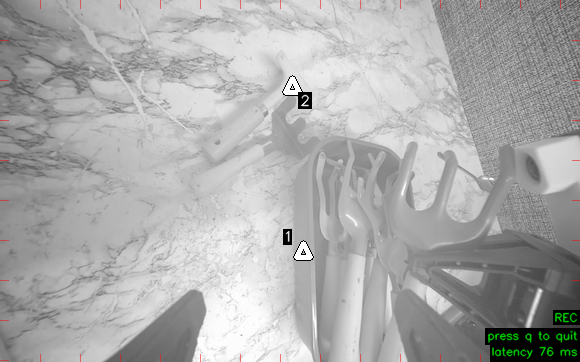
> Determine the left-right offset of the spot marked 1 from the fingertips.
Maybe 0.8cm right.
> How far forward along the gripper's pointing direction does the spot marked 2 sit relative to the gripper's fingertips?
Estimated 22.7cm.
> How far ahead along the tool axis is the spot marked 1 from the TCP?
It's 10.0cm.
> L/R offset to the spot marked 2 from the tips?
Maybe 0.5cm left.
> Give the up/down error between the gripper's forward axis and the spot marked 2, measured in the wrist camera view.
Shift 7.7cm up to line up.
